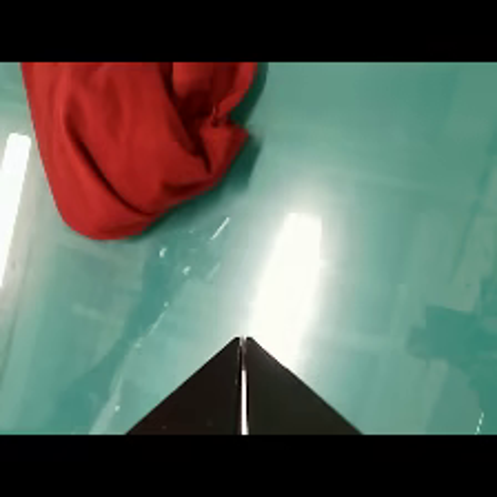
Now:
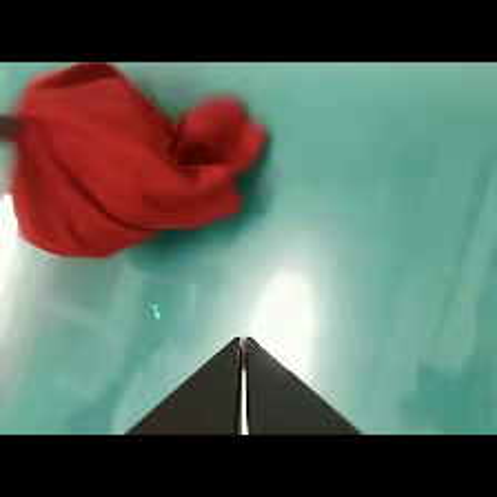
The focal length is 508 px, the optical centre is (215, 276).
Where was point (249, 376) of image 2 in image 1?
on the gripper
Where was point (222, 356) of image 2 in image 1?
on the gripper
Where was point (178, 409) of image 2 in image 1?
on the gripper
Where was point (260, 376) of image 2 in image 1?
on the gripper
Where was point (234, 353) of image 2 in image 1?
on the gripper
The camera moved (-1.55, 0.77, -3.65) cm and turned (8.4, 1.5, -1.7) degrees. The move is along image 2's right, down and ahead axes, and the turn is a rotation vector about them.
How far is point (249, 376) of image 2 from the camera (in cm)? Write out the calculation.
Match in image 1: it moves with the camera, so can't triangulate
Estimated depth ≈ 13.9 cm
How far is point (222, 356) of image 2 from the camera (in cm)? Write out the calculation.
Match in image 1: it moves with the camera, so can't triangulate
Estimated depth ≈ 14.9 cm
